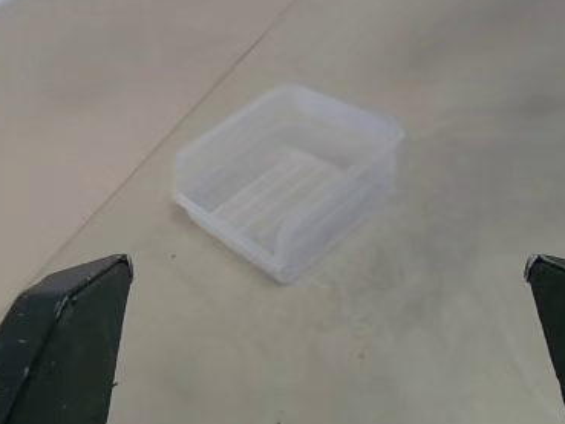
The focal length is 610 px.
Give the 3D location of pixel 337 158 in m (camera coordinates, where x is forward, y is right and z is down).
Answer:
(0.374, 0.034, -0.033)

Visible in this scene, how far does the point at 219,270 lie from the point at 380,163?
0.346 ft

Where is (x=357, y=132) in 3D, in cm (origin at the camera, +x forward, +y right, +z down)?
(36.8, 4.5, -4.8)

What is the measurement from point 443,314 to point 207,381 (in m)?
0.114

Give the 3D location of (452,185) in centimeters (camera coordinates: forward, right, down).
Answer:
(34.5, 9.6, -1.5)

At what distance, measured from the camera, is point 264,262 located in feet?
1.034

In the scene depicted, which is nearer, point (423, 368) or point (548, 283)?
point (548, 283)

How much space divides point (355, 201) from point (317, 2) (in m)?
0.282

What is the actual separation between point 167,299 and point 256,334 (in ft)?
0.182

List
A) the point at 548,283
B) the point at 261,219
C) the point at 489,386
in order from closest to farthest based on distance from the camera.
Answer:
1. the point at 548,283
2. the point at 489,386
3. the point at 261,219

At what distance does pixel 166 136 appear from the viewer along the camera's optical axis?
424mm

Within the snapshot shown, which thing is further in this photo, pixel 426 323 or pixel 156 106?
pixel 156 106

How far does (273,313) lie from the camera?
29.8 cm

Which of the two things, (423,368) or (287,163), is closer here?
(423,368)

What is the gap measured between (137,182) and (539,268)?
32.2 centimetres

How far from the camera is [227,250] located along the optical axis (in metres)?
0.335

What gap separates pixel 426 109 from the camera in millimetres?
400

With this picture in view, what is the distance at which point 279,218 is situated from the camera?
34.0 centimetres

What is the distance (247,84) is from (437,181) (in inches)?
7.00

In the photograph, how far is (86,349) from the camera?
0.079 meters

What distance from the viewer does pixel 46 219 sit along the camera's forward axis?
15.03 inches

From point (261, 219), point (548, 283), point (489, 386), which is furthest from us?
point (261, 219)

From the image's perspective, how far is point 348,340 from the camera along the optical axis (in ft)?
0.919
